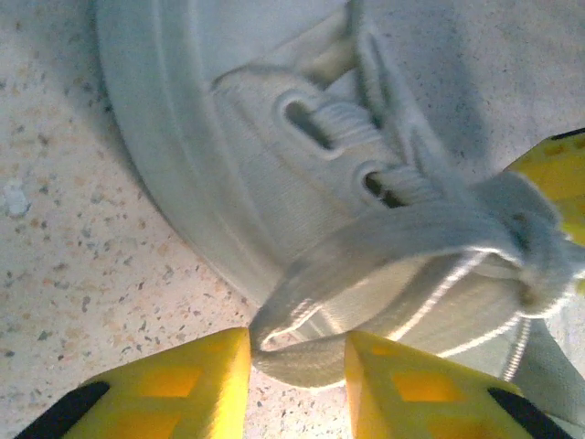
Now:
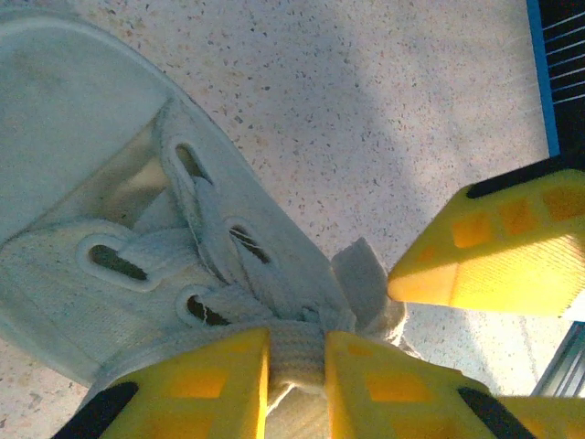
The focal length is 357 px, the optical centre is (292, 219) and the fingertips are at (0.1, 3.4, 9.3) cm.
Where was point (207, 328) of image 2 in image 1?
[380, 205]
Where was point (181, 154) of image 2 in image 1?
[369, 40]
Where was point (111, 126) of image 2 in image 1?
out of view
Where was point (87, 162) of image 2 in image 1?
[301, 16]
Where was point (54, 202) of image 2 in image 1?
[269, 49]
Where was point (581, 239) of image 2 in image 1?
out of view
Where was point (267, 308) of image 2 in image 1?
[440, 196]
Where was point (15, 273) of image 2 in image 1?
[223, 110]
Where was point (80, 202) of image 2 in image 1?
[287, 58]
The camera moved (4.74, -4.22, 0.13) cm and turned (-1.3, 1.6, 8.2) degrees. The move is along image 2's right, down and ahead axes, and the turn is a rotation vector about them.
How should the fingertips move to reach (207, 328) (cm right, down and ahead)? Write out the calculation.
Match in image 1: (380, 205)
Lens distortion: small
Without the rotation = (380, 205) rotated by (1.3, -1.6, -8.2) degrees = (366, 185)
Parallax in x = 366 - 207 = 159 px
Pixels from centre = 366 - 292 = 74 px
Depth = (focal length · move right - pixels from centre · move ahead) / parallax = (357 · 4.74 - 74 · 0.13) / 159 = (1692.18 - 9.62) / 159 = 1682.56 / 159 = 10.6 cm
Right of the camera = (x - centre x) · depth / focal length = (207 - 292) · 10.6 / 357 = -2.5 cm
Down from the camera = (y - centre y) · depth / focal length = (328 - 219) · 10.6 / 357 = 3.2 cm
Offset = (right, down, depth) - fingertips = (-2.5, 3.2, 10.6) - (0.1, 3.4, 9.3) = (-2.6, -0.2, 1.3) cm
Between the fingers? maybe
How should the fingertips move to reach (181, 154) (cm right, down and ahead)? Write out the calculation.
Match in image 1: (369, 40)
Lens distortion: small
Without the rotation = (369, 40) rotated by (1.3, -1.6, -8.2) degrees = (332, 22)
Parallax in x = 332 - 181 = 151 px
Pixels from centre = 332 - 292 = 40 px
Depth = (focal length · move right - pixels from centre · move ahead) / parallax = (357 · 4.74 - 40 · 0.13) / 151 = (1692.18 - 5.2) / 151 = 1686.98 / 151 = 11.2 cm
Right of the camera = (x - centre x) · depth / focal length = (181 - 292) · 11.2 / 357 = -3.5 cm
Down from the camera = (y - centre y) · depth / focal length = (154 - 219) · 11.2 / 357 = -2.0 cm
Offset = (right, down, depth) - fingertips = (-3.5, -2.0, 11.2) - (0.1, 3.4, 9.3) = (-3.6, -5.4, 1.9) cm
Between the fingers? no
